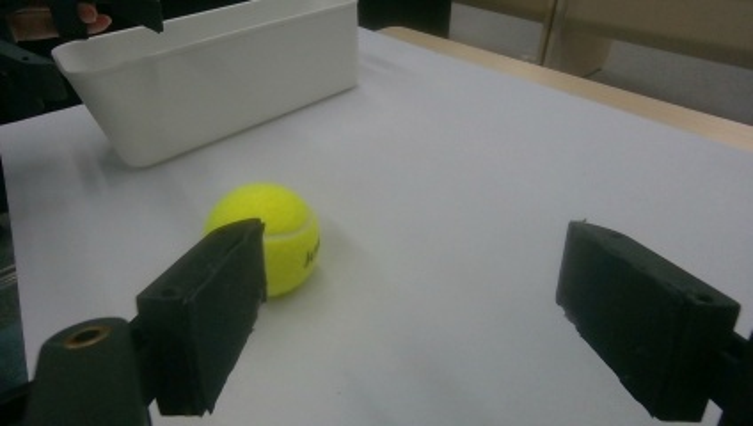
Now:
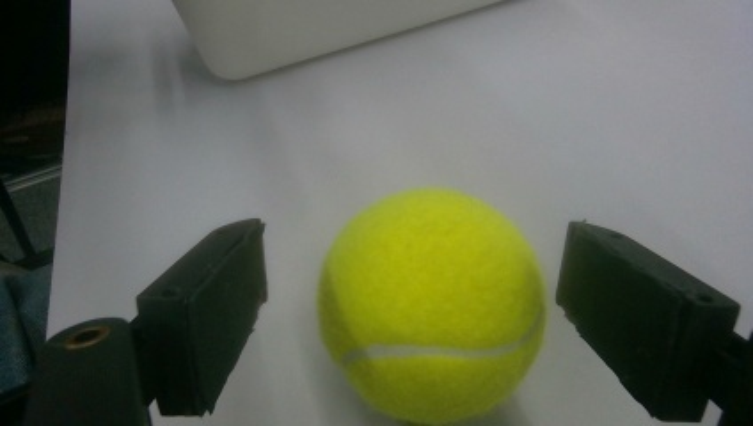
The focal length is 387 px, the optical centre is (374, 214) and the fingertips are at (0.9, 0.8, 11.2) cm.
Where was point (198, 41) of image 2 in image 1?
[116, 142]
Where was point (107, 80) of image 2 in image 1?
[42, 181]
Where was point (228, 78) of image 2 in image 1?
[140, 166]
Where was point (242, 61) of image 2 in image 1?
[150, 152]
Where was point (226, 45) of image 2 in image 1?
[137, 142]
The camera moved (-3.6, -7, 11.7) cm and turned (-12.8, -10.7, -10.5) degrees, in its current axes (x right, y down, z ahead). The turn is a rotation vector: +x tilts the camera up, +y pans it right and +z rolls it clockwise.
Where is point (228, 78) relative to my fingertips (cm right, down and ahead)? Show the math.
Match in image 1: (140, 166)
Lens distortion: small
With the camera's turn undone = (140, 166) rotated by (12.8, 10.7, 10.5) degrees = (238, 47)
Parallax in y = 47 − 78 = -31 px
Pixels from centre = 47 − 214 = -167 px
Depth = (focal length × move down − pixels from centre × move ahead) ÷ parallax = (387 × (-7) − (-167) × 11.7) ÷ (-31) = (-2709 − (-1953.9)) ÷ (-31) = -755.1 ÷ (-31) = 24.4 cm
Right of the camera ≈ -9.4 cm
Down from the camera ≈ -8.6 cm
Offset = (right, down, depth) − fingertips = (-9.4, -8.6, 24.4) − (0.9, 0.8, 11.2) = (-10.3, -9.4, 13.2) cm
Is that point where the fingertips would close? no
